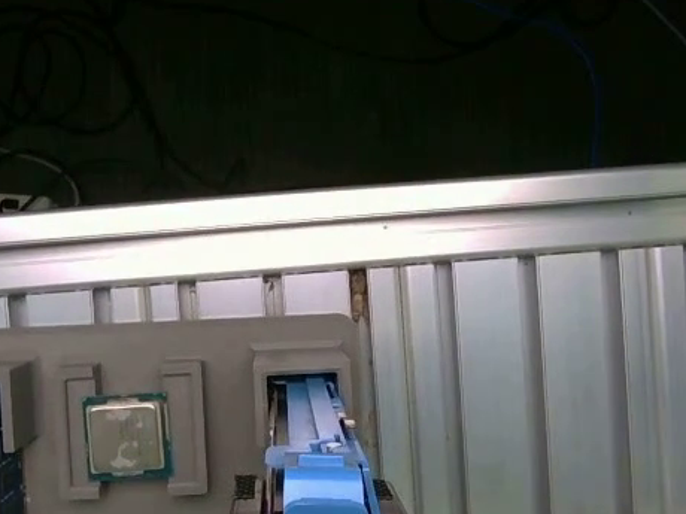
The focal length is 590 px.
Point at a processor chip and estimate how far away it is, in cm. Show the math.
Pixel: (127, 432)
Endpoints: (124, 397), (130, 477)
Span in the image = √((130 − 124)² + (477 − 397)²) = 80 px
Actual span ≈ 3.5 cm
Distance from the camera = focal length × actual span ÷ span in the image = 590 × 3.5 ÷ 80 = 25.8 cm
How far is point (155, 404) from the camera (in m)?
0.26
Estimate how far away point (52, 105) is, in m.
1.09
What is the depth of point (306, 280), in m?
0.27
